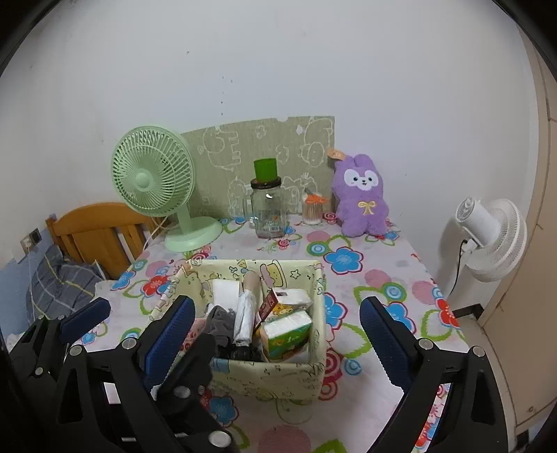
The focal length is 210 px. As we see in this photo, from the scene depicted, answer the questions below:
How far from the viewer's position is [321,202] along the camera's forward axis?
1.657 feet

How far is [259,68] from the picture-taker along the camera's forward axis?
1.424 ft

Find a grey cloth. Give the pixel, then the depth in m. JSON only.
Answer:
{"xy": [220, 320], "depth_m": 0.227}

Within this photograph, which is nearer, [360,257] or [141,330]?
[141,330]

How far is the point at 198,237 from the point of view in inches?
20.73

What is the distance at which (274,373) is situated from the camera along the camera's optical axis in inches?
6.10

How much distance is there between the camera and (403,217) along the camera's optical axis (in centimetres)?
62.0

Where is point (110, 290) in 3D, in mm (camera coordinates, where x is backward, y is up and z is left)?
(-391, -124, 400)

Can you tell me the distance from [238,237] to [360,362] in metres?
0.416

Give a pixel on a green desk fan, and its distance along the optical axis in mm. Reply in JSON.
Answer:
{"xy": [153, 174], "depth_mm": 370}

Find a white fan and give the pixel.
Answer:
(487,237)

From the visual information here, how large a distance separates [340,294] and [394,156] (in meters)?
0.448

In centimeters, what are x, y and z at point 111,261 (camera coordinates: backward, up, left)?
(-78.5, -10.8, 77.6)

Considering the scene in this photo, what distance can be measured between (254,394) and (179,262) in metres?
0.362

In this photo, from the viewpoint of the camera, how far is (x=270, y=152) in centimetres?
56.2

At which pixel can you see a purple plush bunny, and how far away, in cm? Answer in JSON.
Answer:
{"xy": [362, 198], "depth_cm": 47.5}

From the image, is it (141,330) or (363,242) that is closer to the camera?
(141,330)

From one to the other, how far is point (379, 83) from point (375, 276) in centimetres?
50.8

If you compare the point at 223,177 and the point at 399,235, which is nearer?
the point at 399,235

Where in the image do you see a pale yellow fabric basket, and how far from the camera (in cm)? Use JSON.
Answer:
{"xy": [272, 374], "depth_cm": 15.6}

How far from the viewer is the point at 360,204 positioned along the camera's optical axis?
18.70 inches

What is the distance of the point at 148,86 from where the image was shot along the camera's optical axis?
0.448 meters
